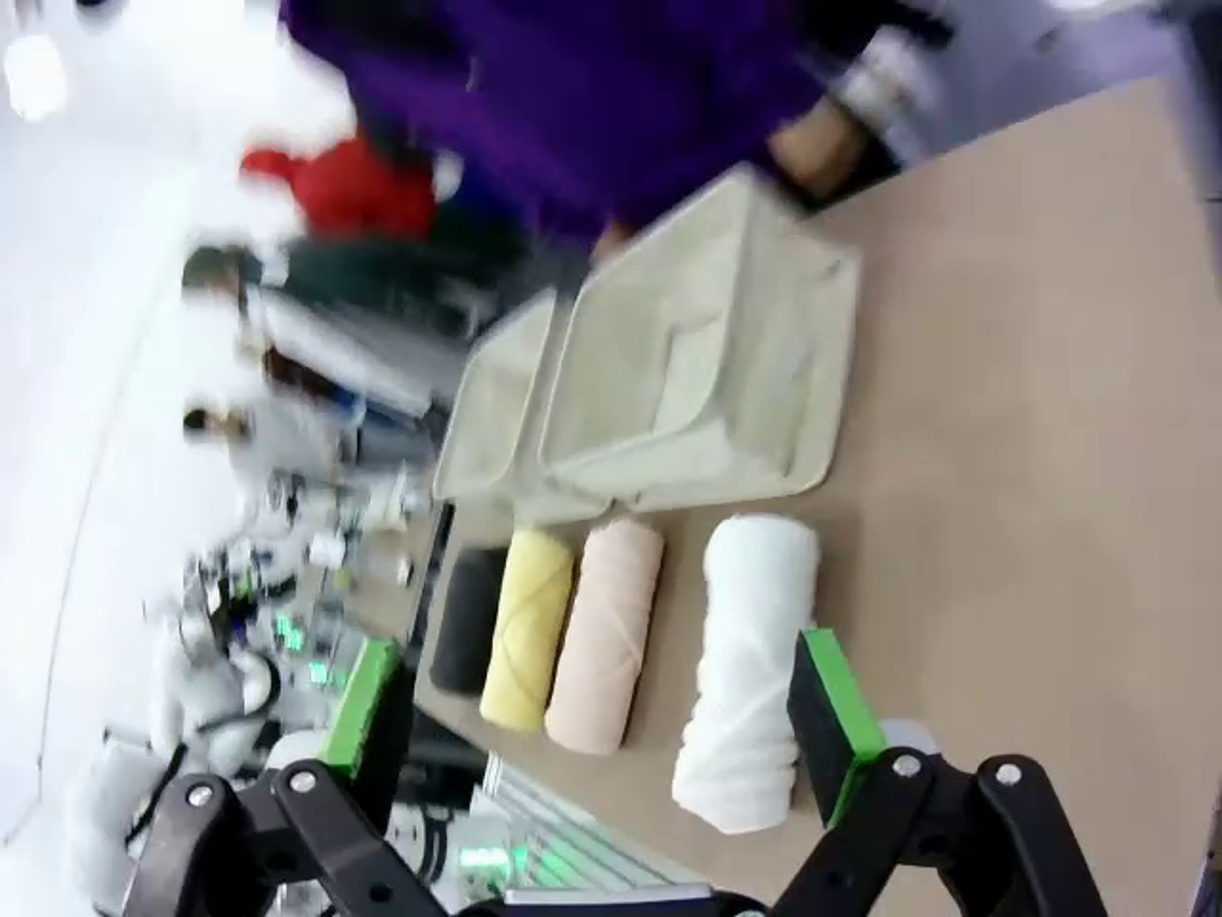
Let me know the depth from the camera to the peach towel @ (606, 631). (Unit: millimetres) The peach towel @ (606, 631) sits about 616 mm away.
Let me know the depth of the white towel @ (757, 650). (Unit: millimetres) The white towel @ (757, 650) sits about 434 mm away.
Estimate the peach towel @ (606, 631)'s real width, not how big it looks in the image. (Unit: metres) 0.075 m, roughly.
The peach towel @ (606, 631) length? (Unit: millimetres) Around 219 mm, longest side.
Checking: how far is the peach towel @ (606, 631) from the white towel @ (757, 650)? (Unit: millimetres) About 209 mm apart.
